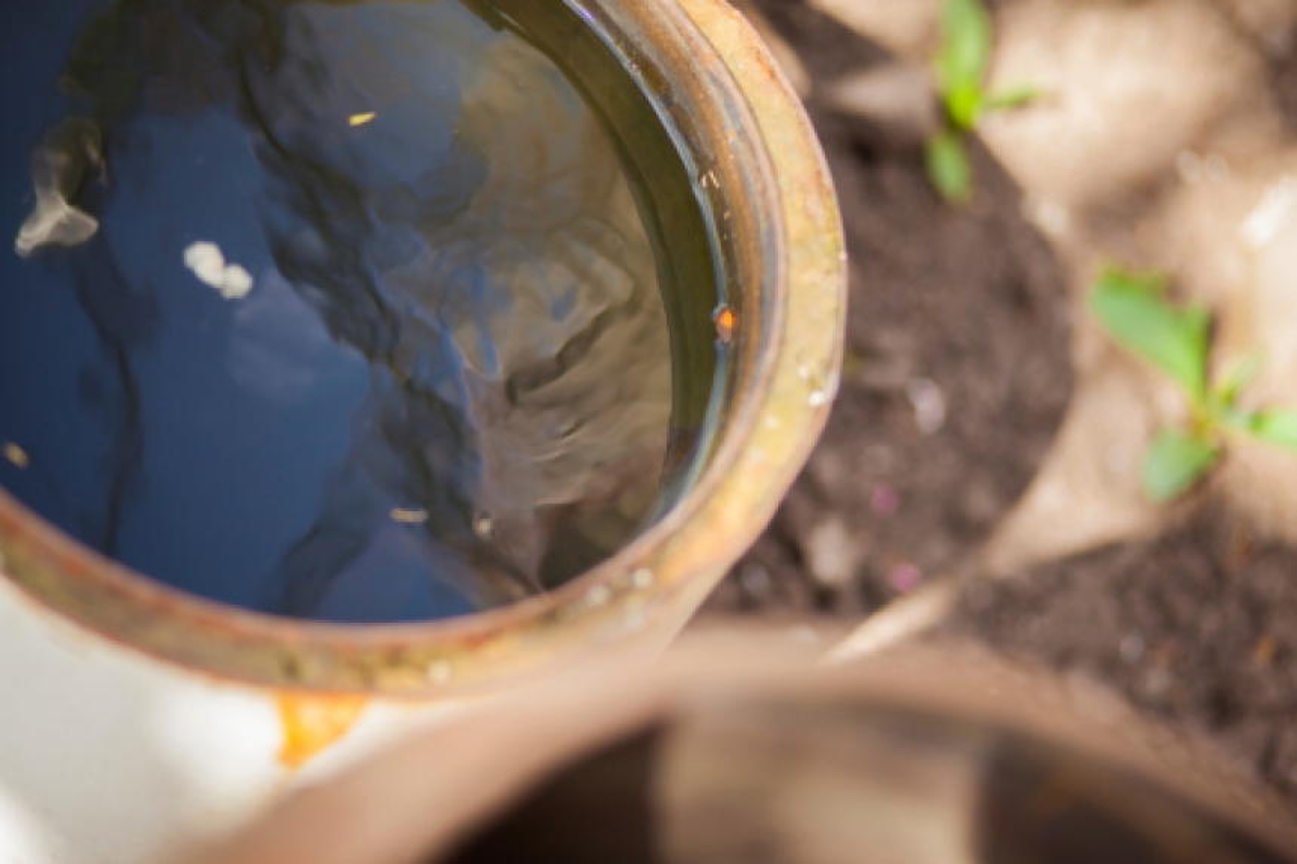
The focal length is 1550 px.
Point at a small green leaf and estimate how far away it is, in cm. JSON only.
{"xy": [1154, 326], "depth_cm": 48.6}
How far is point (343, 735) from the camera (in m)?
0.201
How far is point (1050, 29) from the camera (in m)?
0.520
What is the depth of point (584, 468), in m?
0.278
